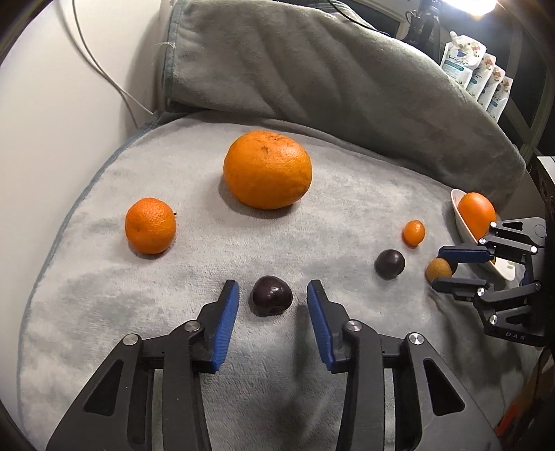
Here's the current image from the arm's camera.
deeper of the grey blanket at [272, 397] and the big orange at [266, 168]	big orange
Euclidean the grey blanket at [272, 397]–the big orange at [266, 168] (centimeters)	14.0
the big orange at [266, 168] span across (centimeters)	6.8
